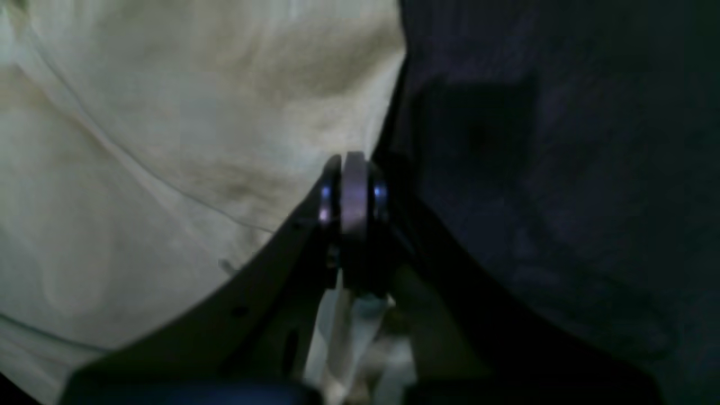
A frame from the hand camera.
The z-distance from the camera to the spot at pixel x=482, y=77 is 4.2 inches.
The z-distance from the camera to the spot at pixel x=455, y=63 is 4.2 inches.
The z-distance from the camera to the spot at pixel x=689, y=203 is 4.2 inches.
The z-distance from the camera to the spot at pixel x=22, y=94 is 6.2 inches.
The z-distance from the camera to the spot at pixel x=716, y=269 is 4.5 inches.
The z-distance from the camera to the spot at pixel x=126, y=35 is 5.1 inches.
